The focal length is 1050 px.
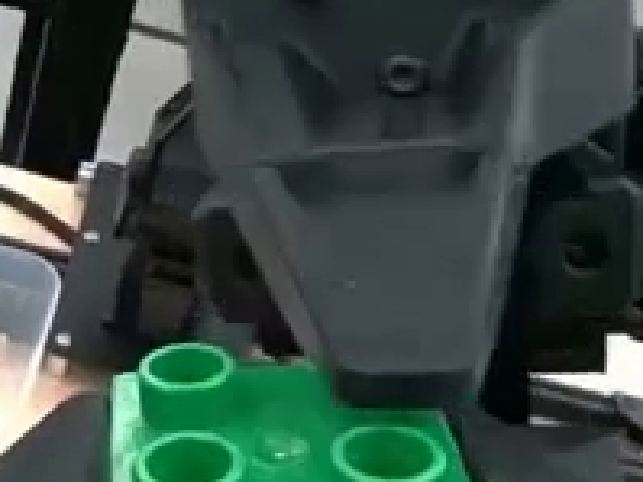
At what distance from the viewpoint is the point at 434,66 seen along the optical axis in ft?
0.475

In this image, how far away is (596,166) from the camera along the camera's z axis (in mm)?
180

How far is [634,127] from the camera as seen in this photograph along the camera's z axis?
7.45 inches

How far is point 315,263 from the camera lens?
0.126 m

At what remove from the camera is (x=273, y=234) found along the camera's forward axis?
13.3cm

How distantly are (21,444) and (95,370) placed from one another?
21.80 inches

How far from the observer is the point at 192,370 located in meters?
0.108

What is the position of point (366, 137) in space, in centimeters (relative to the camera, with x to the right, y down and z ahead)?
(0.5, -1.4, 14.2)

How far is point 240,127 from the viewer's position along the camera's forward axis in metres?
0.143

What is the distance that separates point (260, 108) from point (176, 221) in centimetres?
45.0

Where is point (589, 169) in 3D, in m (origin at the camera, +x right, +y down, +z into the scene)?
(0.043, -0.012, 0.180)

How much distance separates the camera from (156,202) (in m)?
0.570

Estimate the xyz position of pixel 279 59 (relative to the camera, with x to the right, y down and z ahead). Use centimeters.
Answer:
(-0.6, -2.5, 14.4)

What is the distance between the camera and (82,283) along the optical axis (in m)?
0.655
